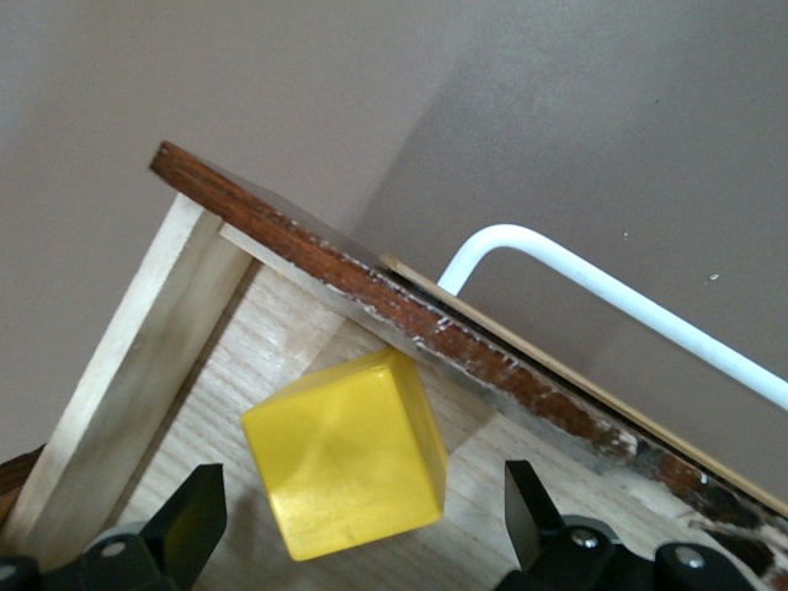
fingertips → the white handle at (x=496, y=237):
90 mm
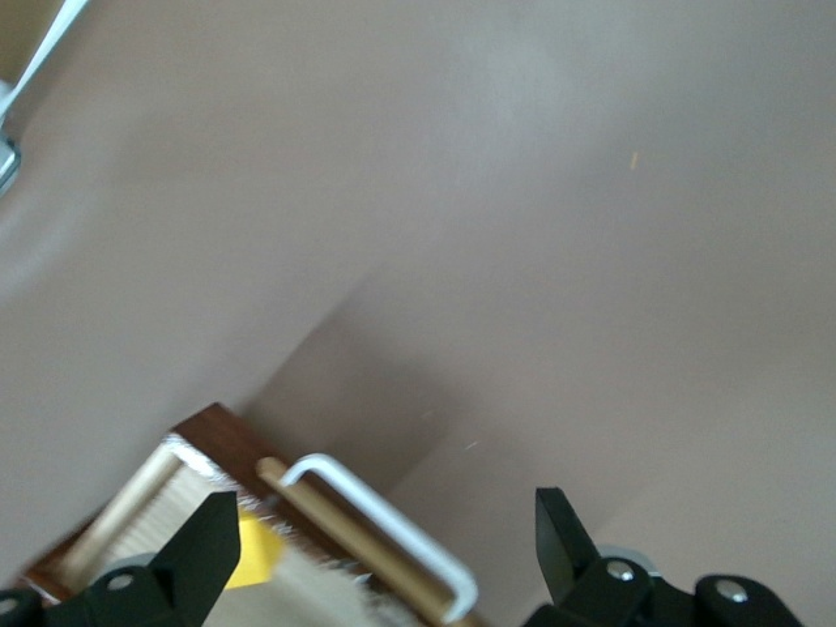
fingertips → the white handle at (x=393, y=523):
210 mm
